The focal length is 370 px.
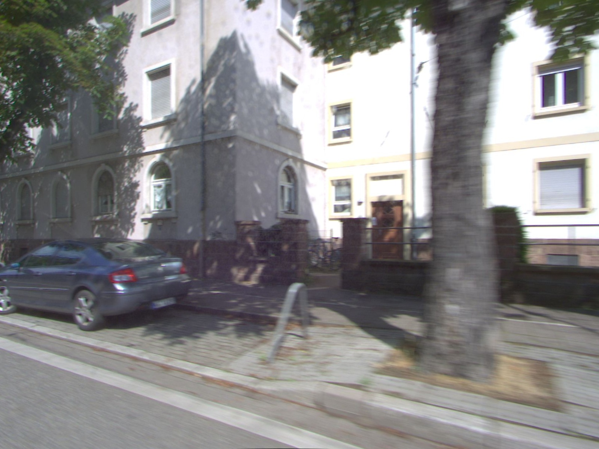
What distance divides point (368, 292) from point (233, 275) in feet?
12.9

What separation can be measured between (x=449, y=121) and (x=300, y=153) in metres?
10.4

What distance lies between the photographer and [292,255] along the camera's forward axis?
9409 millimetres

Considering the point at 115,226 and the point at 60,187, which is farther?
the point at 60,187

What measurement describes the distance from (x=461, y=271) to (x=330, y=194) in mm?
12221

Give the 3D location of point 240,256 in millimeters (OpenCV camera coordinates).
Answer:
(-1650, 858, 10212)

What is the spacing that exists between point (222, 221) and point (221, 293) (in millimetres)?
2685

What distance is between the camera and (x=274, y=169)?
1215cm

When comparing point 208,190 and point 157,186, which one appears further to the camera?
point 157,186

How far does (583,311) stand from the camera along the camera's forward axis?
633cm

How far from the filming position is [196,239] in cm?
1107

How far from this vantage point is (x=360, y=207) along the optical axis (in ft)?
48.8

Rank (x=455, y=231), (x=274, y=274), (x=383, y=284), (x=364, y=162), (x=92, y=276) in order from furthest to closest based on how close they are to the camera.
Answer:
(x=364, y=162) → (x=274, y=274) → (x=383, y=284) → (x=92, y=276) → (x=455, y=231)

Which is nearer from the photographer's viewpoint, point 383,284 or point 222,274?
point 383,284

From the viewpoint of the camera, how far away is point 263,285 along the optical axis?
9.60 m

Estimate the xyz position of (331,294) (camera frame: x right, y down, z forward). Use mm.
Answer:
(698, 1505, 8200)

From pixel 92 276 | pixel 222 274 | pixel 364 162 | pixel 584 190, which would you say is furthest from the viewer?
pixel 364 162

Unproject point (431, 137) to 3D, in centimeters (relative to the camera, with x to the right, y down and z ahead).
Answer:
(128, -81, 367)

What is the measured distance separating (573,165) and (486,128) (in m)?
10.7

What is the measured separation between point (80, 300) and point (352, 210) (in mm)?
10959

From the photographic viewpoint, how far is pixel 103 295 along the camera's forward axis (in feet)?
18.4

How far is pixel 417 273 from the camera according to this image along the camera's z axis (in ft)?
26.1

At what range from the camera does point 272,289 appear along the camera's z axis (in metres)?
9.11
